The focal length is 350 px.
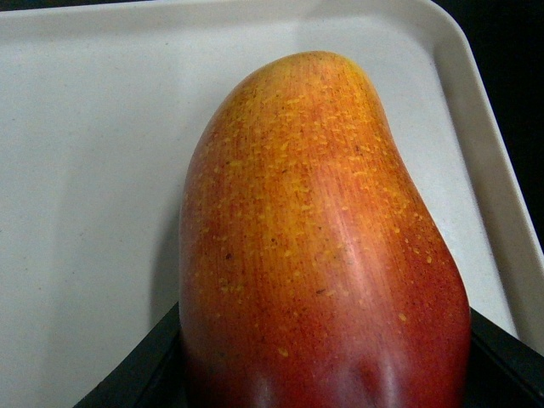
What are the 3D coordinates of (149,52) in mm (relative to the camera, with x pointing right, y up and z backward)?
(-52, 64, -137)

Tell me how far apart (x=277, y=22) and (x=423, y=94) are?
6.6 cm

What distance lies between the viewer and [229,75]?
0.438 ft

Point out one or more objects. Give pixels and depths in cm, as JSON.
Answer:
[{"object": "mango", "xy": [323, 255], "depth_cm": 5.9}]

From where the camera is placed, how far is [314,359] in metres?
0.055

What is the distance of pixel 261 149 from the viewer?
0.067 meters

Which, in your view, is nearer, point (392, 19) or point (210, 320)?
point (210, 320)

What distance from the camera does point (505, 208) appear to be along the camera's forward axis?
11.1 centimetres

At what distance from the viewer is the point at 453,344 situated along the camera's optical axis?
0.063m

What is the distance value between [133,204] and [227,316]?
7.5cm

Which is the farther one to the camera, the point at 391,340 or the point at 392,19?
the point at 392,19

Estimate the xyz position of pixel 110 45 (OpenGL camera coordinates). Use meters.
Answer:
(-0.069, 0.068, -0.139)

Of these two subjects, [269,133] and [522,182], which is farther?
[522,182]

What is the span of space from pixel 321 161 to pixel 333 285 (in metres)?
0.023

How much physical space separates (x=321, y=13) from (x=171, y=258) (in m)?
0.114

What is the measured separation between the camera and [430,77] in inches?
5.20

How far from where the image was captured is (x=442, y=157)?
122 millimetres

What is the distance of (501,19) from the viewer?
5.66 inches
